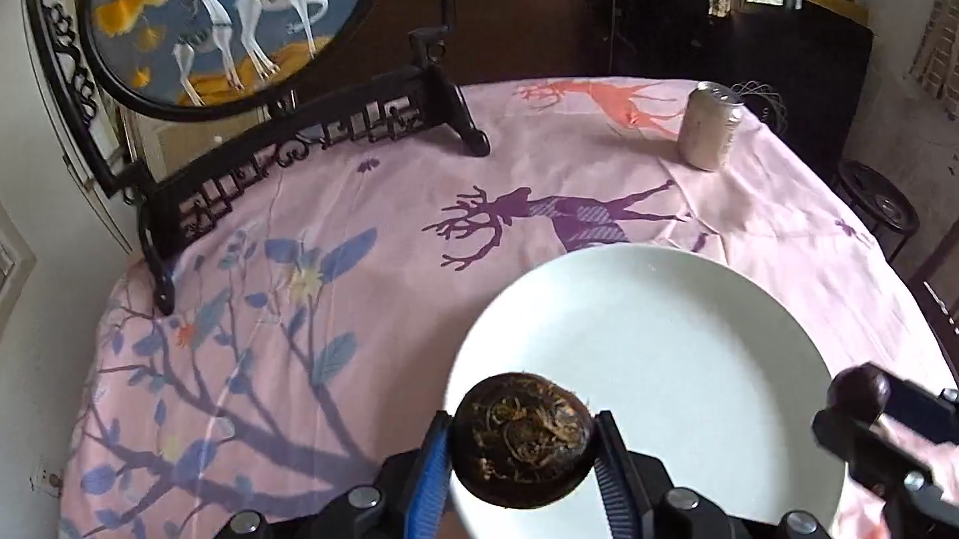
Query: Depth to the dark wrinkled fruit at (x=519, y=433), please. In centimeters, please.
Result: 10.6 cm.
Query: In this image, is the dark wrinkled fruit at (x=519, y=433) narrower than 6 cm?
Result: Yes.
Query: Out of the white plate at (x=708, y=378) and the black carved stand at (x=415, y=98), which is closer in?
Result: The white plate.
